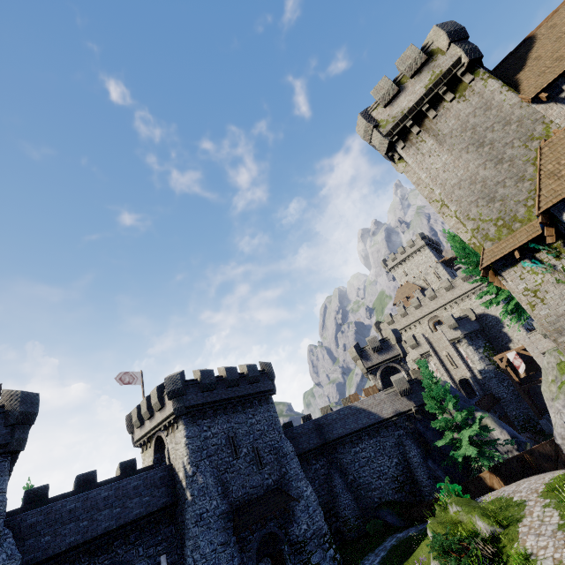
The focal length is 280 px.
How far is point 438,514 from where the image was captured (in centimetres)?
1731

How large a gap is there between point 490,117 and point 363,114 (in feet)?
27.3

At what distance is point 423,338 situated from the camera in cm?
4653

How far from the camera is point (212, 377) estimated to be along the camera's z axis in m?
25.2

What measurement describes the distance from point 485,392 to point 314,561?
32.8m

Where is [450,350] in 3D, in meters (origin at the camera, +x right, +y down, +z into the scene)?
(26.19, 10.52, 44.00)

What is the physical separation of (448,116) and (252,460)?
96.6 ft

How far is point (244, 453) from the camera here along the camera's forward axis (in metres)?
24.1

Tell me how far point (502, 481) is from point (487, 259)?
18134 millimetres

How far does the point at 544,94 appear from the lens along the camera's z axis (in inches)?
549

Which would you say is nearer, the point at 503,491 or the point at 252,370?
the point at 503,491

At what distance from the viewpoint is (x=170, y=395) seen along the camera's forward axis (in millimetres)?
22844

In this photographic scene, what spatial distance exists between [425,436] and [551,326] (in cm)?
2017

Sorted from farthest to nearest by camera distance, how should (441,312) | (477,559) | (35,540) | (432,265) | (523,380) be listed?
(432,265), (441,312), (523,380), (35,540), (477,559)

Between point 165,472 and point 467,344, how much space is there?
42.7 m

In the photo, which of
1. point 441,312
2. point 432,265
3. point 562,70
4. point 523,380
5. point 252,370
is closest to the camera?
point 562,70

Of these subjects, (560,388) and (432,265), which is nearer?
(560,388)

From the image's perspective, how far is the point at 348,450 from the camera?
30.5 m

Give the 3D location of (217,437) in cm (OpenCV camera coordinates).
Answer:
(-539, 1287, 2347)

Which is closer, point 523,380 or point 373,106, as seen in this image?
point 373,106

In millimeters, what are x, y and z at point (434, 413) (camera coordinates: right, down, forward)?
(16340, 14067, 30312)

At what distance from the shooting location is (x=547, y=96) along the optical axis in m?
13.8

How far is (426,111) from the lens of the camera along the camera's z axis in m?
18.4
